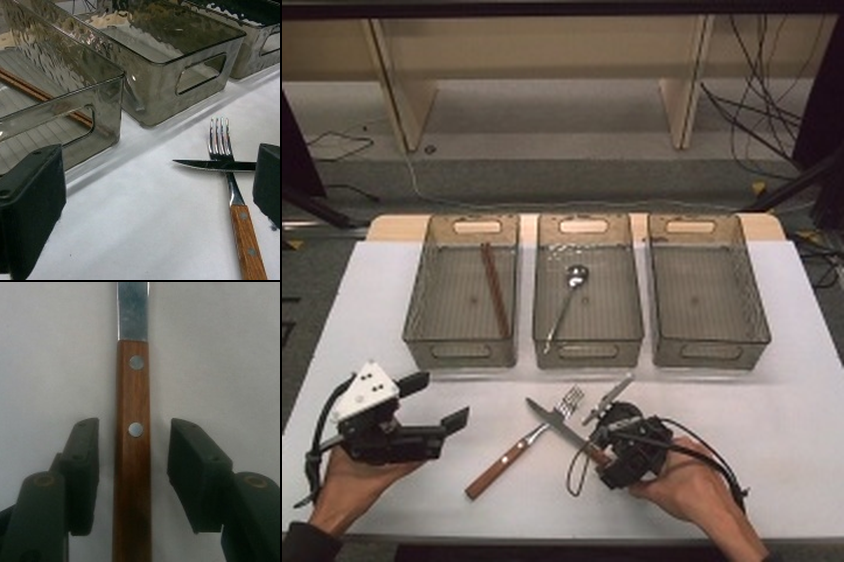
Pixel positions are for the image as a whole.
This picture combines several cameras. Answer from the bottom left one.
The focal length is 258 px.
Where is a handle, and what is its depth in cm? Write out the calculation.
Location: (131, 391)
Edges: (116, 451), (149, 451)
Span in the image = 149 − 116 = 33 px
True span ≈ 1.1 cm
Depth = focal length × true span / span in the image = 258 × 1.1 / 33 = 8.6 cm
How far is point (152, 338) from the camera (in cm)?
11.5
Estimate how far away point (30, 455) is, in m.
0.115
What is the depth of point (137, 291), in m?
0.112
